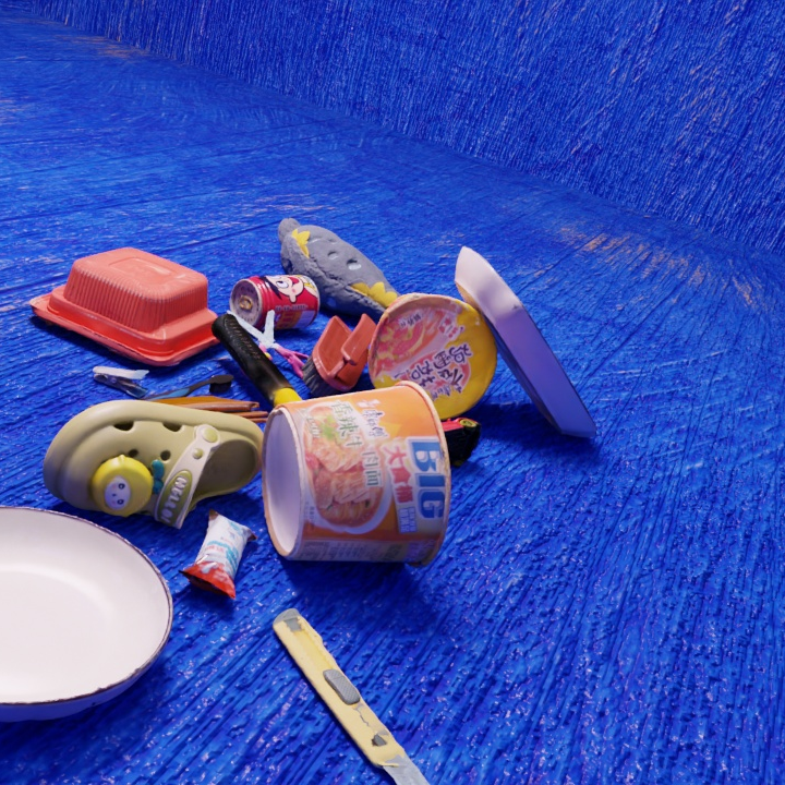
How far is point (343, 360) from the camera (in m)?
1.06
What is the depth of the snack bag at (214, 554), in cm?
74.9
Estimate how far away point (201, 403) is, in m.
0.88
